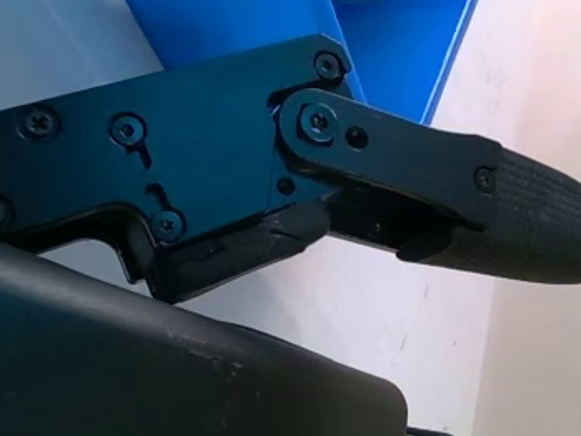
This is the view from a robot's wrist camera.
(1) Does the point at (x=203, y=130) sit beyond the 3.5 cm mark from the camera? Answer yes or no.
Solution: Yes.
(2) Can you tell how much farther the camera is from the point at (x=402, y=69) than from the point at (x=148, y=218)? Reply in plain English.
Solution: It's 17.8 cm farther away.
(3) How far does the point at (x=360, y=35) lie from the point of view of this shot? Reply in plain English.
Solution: Maybe 28.3 cm.
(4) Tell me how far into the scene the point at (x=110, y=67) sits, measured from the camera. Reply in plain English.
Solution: About 21.4 cm from the camera.
